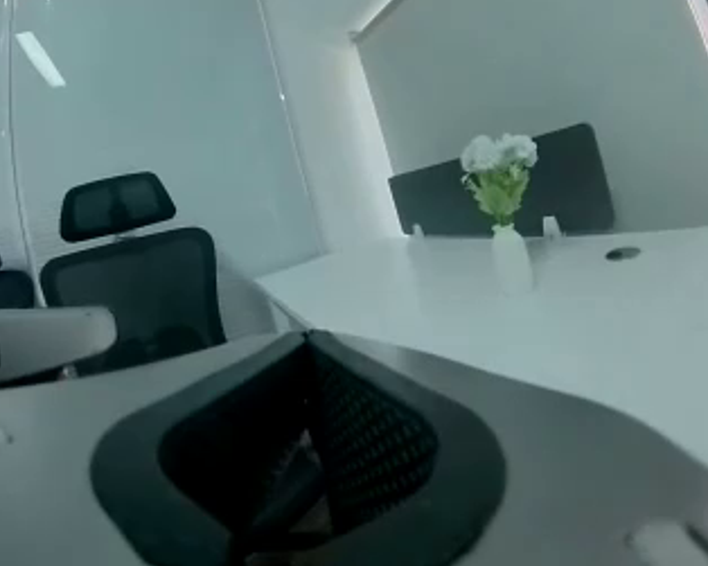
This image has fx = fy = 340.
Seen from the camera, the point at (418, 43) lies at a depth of 1030 mm.
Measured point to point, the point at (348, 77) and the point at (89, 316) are 1562 mm apart.
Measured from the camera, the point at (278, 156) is 1319 mm away.
